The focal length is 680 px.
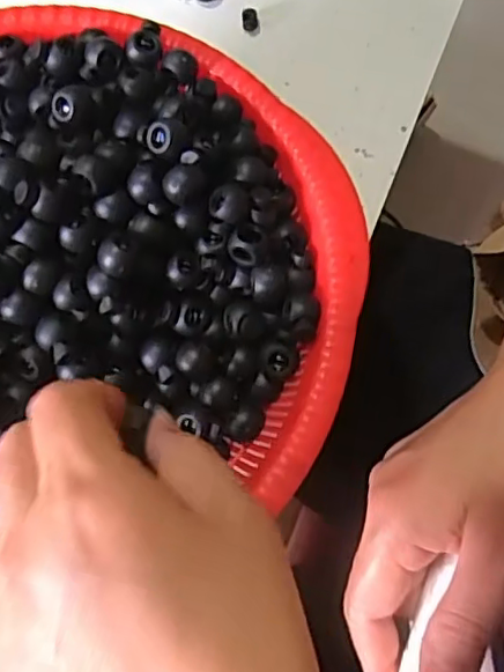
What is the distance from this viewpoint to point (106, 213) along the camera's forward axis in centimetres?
25.0

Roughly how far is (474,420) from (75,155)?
0.176 metres

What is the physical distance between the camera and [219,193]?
25.5cm

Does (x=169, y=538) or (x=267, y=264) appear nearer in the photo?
(x=169, y=538)

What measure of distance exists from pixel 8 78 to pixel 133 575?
0.193 metres

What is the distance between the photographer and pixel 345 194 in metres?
0.260

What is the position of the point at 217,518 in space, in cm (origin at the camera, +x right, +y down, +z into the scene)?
(-1.0, 4.7, 19.4)

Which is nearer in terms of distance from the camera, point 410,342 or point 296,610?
point 296,610

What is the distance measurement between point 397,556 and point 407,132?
218 mm

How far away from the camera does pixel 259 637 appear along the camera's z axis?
0.175m

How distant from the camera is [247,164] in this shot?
0.848ft

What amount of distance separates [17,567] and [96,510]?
0.077 feet

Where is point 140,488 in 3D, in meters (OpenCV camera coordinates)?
(-0.029, 0.037, 0.183)

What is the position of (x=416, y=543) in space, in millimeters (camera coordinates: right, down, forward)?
(58, 71, 260)

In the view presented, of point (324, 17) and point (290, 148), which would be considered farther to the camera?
point (324, 17)

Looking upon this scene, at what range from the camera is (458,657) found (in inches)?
9.90

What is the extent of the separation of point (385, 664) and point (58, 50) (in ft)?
0.868

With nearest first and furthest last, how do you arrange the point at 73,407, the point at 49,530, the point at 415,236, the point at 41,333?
the point at 49,530 → the point at 73,407 → the point at 41,333 → the point at 415,236

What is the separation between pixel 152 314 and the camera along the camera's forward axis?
0.267 metres

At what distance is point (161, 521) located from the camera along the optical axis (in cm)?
18.0

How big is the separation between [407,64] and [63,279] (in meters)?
0.238

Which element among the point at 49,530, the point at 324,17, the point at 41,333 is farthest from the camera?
the point at 324,17

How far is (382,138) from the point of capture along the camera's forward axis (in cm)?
36.3
